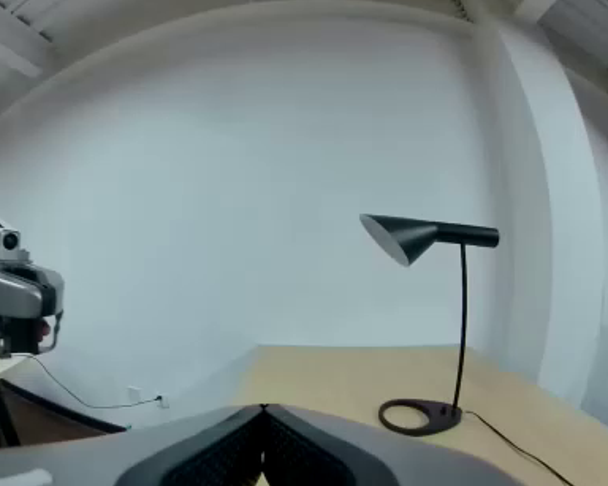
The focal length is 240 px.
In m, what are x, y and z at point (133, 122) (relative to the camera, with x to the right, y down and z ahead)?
(-0.892, -0.703, 1.089)

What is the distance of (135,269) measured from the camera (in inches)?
39.38

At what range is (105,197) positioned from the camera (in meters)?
1.046

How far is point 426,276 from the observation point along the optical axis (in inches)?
38.95

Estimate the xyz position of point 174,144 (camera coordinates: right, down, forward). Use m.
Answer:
(-0.612, -0.505, 1.066)

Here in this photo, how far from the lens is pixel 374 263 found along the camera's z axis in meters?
0.997

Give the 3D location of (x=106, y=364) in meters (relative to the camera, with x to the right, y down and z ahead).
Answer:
(-1.092, 0.638, 0.943)

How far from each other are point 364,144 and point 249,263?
2.379 ft

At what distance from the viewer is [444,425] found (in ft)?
1.278

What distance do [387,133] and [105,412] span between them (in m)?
2.156

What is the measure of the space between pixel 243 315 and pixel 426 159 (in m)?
1.078

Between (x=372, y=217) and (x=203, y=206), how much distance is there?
811mm

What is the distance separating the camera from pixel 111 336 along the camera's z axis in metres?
0.962

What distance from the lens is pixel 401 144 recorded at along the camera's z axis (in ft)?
3.465

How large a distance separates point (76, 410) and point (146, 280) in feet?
3.785

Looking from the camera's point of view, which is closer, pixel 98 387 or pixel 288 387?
pixel 288 387

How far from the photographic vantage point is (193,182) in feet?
3.419

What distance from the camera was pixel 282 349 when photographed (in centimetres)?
90.9

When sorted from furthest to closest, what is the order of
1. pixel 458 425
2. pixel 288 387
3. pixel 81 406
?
pixel 81 406, pixel 288 387, pixel 458 425

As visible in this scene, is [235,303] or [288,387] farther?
[235,303]

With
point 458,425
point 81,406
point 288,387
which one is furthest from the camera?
point 81,406

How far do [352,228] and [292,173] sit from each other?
347 millimetres
